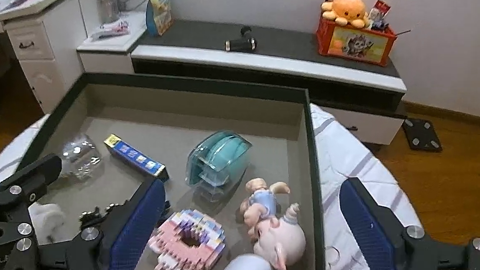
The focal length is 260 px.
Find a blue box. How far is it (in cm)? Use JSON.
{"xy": [134, 157], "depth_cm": 23.0}
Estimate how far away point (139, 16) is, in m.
1.14
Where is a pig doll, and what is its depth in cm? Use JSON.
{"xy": [274, 225], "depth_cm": 17.0}
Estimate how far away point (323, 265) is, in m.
0.14
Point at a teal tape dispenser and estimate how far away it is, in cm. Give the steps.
Location: (217, 161)
Opposite edges: (205, 191), (229, 131)
Span in the image = sqrt((229 - 205)^2 + (191 - 131)^2) = 65 px
Real span ≈ 5.8 cm
Distance from the camera = focal length * real span / span in the image = 260 * 5.8 / 65 = 23.2 cm
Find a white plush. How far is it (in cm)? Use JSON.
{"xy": [47, 220], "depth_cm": 14.3}
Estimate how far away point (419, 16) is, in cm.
105.3
